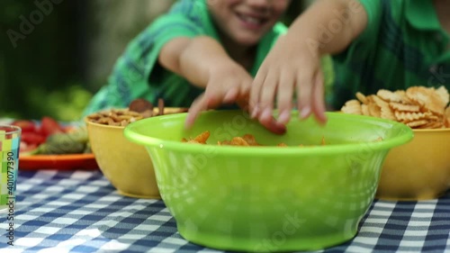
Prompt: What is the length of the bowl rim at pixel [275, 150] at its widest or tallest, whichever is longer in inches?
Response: Around 10.1 in.

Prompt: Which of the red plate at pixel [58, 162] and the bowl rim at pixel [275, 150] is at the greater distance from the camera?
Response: The red plate.

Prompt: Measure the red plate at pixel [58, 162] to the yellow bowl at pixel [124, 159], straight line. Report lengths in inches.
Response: Around 6.7 in.

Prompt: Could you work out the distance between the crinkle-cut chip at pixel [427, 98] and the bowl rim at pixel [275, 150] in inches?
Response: Around 11.3 in.

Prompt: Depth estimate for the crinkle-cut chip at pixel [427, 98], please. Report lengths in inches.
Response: Around 39.7 in.

